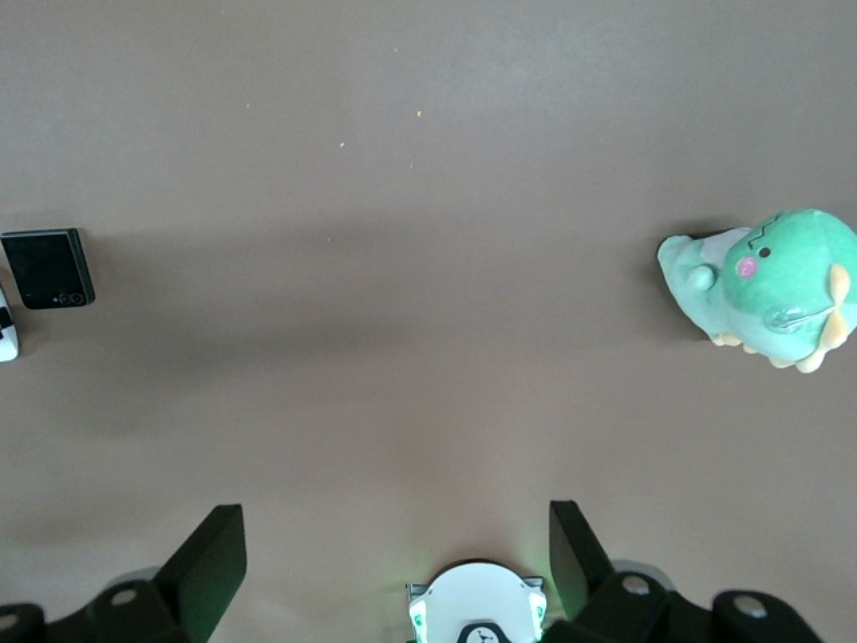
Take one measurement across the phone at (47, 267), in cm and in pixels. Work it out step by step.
Real span ≈ 8.4 cm
Edges: (38, 231), (58, 307)
Span in the image = √((58 − 38)² + (307 − 231)²) = 79 px
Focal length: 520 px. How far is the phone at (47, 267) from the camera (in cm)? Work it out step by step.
Depth = focal length × real span ÷ span in the image = 520 × 8.4 ÷ 79 = 55.3 cm
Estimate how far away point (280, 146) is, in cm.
52.1
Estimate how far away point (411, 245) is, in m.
0.555
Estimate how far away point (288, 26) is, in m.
0.485
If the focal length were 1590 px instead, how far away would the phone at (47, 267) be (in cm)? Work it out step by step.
Depth = focal length × real span ÷ span in the image = 1590 × 8.4 ÷ 79 = 169.1 cm
